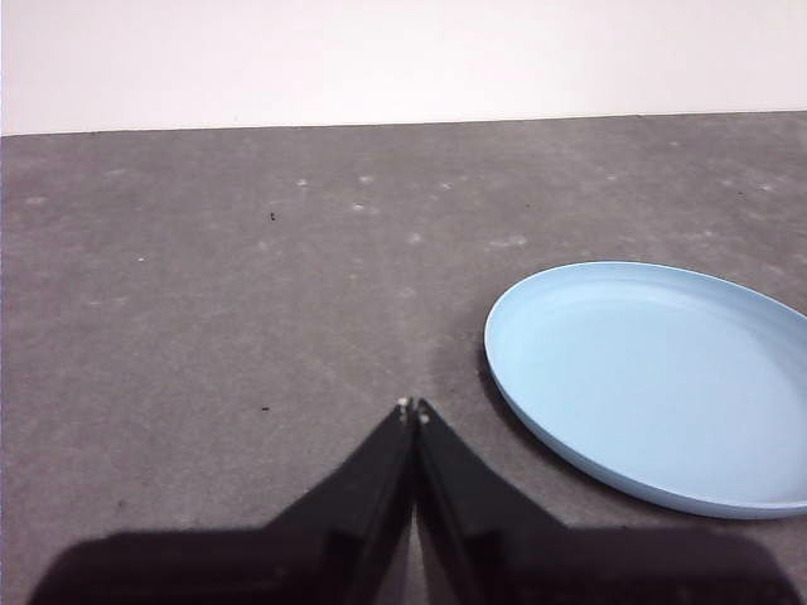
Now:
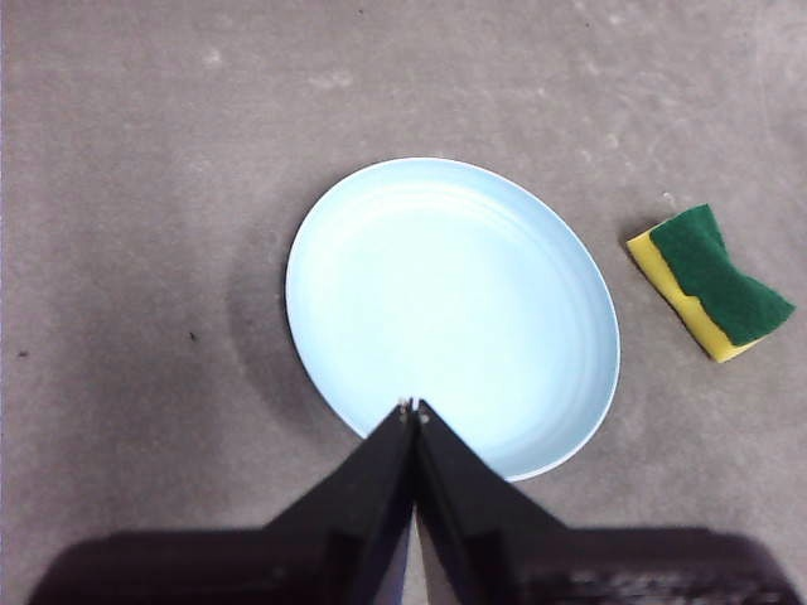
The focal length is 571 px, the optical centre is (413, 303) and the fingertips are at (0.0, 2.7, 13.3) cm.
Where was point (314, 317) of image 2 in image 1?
[514, 383]
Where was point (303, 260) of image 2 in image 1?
[497, 339]
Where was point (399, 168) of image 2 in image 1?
[577, 271]
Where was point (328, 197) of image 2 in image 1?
[510, 293]
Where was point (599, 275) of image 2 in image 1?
out of view
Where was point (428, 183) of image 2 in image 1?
[608, 282]
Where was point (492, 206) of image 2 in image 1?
[682, 299]
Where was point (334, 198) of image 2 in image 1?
[517, 294]
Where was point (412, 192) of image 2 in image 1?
[593, 290]
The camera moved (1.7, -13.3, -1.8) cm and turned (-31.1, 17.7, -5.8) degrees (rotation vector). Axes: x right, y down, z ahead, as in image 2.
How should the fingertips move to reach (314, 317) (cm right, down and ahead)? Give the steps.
In image 1: (514, 383)
Lens distortion: small
Corrected for the turn = (514, 383) rotated by (31.1, -17.7, 5.8) degrees = (340, 59)
Shift in y = 59 - 317 = -258 px
Pixels from centre = 59 - 303 = -244 px
Depth = (focal length × move down - pixels from centre × move ahead) / shift = (571 × (-13.3) - (-244) × (-1.8)) / (-258) = (-7594.3 - 439.2) / (-258) = -8033.5 / (-258) = 31.1 cm
Right of the camera = (x - centre x) × depth / focal length = (314 - 413) × 31.1 / 571 = -5.4 cm
Down from the camera = (y - centre y) × depth / focal length = (317 - 303) × 31.1 / 571 = 0.8 cm
Offset = (right, down, depth) - fingertips = (-5.4, 0.8, 31.1) - (0.0, 2.7, 13.3) = (-5.4, -1.9, 17.8) cm
Would closing now pinch that exact spot? no
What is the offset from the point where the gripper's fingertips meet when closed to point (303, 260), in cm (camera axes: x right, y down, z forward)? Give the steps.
In image 1: (497, 339)
Lens distortion: small
Corrected for the turn = (497, 339) rotated by (31.1, -17.7, 5.8) degrees = (327, 3)
Shift in y = 3 - 260 = -257 px
Pixels from centre = 3 - 303 = -300 px
Depth = (focal length × move down - pixels from centre × move ahead) / shift = (571 × (-13.3) - (-300) × (-1.8)) / (-257) = (-7594.3 - 540) / (-257) = -8134.3 / (-257) = 31.7 cm
Right of the camera = (x - centre x) × depth / focal length = (303 - 413) × 31.7 / 571 = -6.1 cm
Down from the camera = (y - centre y) × depth / focal length = (260 - 303) × 31.7 / 571 = -2.4 cm
Offset = (right, down, depth) - fingertips = (-6.1, -2.4, 31.7) - (0.0, 2.7, 13.3) = (-6.1, -5.1, 18.4) cm
Would closing now pinch that exact spot? no
